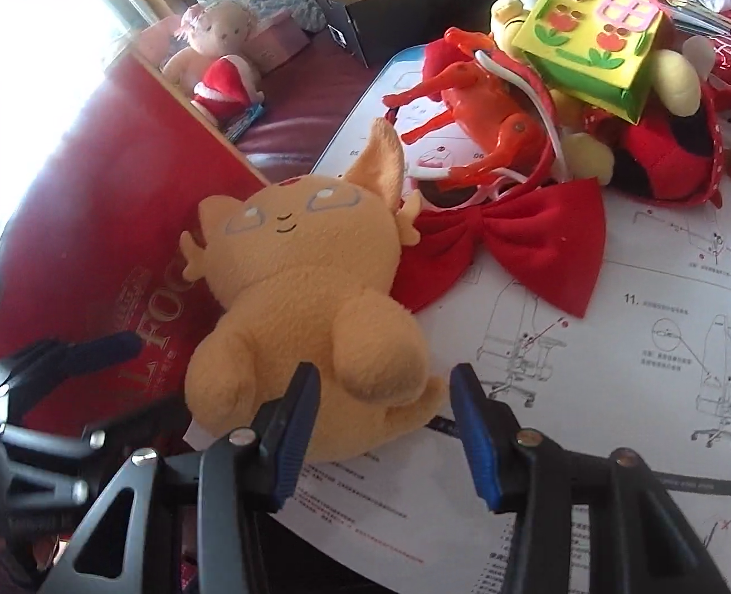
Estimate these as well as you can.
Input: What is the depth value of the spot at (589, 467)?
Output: roughly 2.3 inches
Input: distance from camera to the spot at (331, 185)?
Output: roughly 7.8 inches
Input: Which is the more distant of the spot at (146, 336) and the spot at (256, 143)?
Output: the spot at (256, 143)
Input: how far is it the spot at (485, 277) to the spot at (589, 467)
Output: roughly 6.6 inches
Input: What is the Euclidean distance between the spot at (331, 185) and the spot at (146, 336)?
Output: roughly 8.9 inches
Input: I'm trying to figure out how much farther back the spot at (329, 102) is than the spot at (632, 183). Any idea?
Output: roughly 10.7 inches
